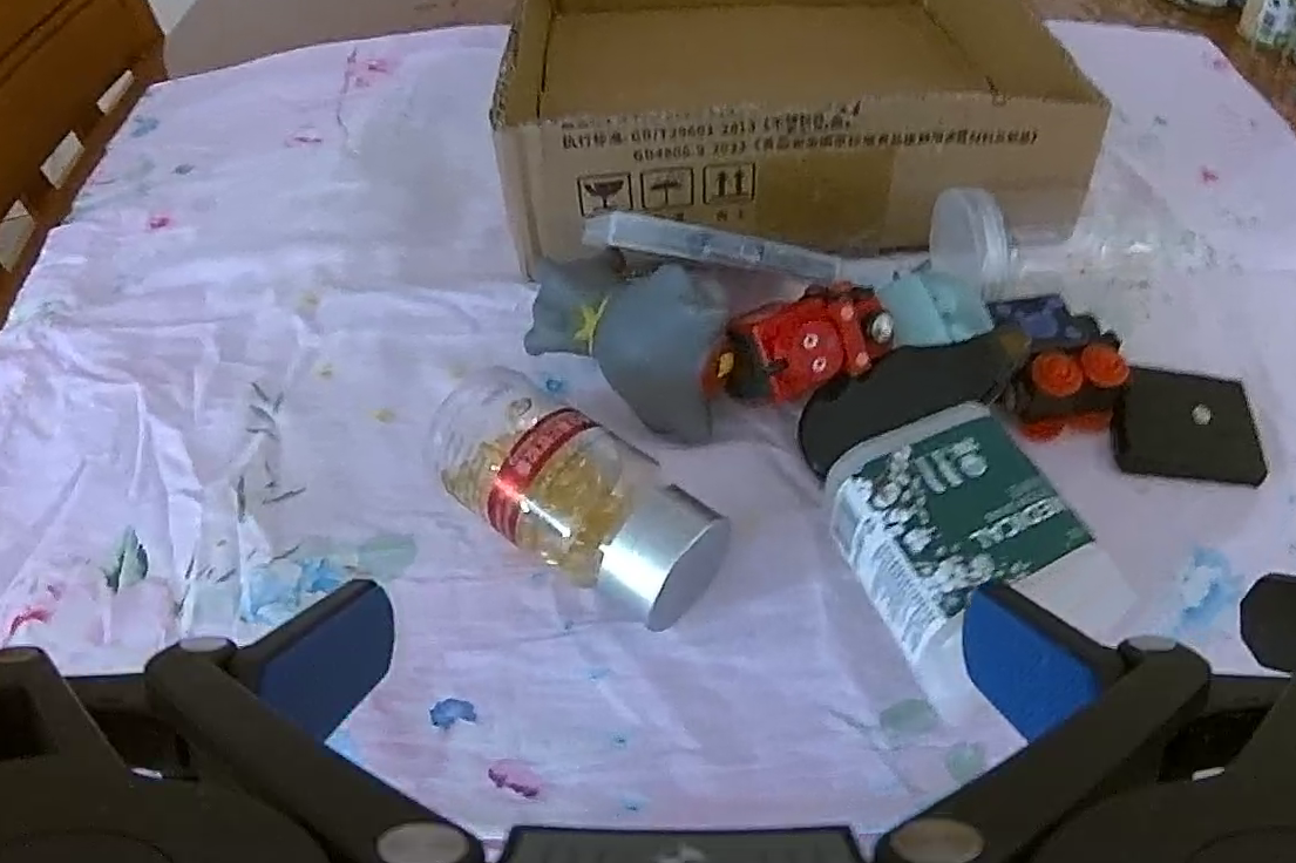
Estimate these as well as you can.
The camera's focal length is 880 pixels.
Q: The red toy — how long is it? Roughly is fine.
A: Around 6 cm.
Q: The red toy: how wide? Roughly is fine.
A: Around 3 cm.
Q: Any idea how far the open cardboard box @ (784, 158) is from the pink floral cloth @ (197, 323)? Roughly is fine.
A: Around 26 cm.
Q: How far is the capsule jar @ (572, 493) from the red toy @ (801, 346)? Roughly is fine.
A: Around 9 cm.
